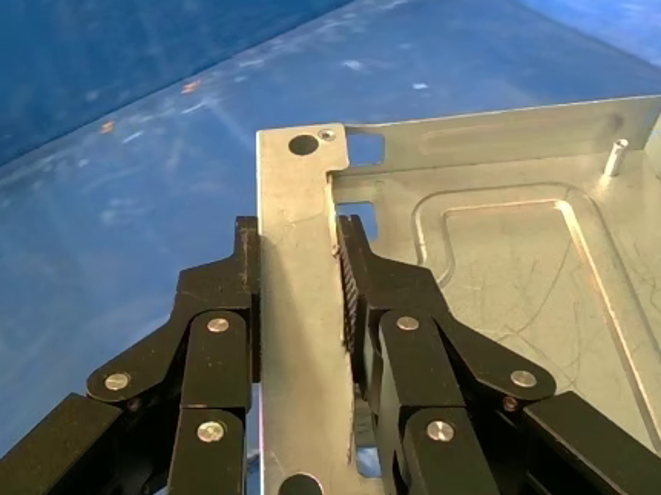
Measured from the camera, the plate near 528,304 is 19.1cm away.
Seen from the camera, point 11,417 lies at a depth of 23.6cm.
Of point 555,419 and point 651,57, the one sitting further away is point 651,57.
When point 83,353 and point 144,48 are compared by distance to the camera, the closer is point 83,353.
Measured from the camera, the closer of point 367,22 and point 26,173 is point 26,173.
